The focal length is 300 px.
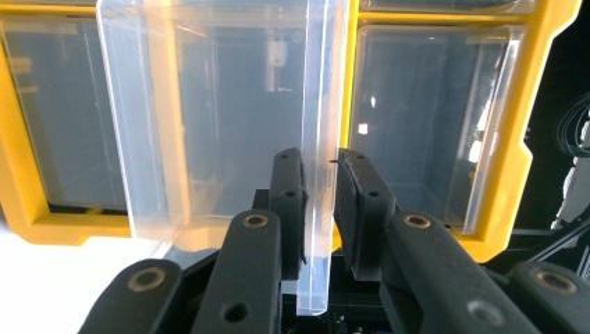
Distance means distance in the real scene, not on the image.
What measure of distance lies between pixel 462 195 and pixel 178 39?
17.9 cm

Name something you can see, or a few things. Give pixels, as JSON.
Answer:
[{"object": "clear plastic drawer", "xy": [230, 118]}]

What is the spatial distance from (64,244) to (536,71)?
28.2 centimetres

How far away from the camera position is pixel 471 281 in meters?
0.054

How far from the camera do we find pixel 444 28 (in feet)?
0.519

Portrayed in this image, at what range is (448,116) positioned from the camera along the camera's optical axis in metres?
0.174

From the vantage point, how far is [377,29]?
0.521ft

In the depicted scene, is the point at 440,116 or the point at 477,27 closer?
the point at 477,27

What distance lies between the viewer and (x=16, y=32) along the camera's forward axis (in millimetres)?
160

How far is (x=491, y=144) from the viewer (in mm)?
163

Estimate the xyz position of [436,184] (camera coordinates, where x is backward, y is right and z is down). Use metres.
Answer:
(-0.188, 0.088, 0.011)

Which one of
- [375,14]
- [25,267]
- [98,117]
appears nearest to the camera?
[375,14]

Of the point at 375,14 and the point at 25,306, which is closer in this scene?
the point at 375,14

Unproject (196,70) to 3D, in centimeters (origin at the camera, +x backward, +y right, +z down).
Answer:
(-15.7, -5.1, -5.0)

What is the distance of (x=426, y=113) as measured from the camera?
176mm

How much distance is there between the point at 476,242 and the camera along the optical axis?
174 mm

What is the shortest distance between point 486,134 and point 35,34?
0.249 metres

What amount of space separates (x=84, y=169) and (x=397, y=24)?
20.1 centimetres
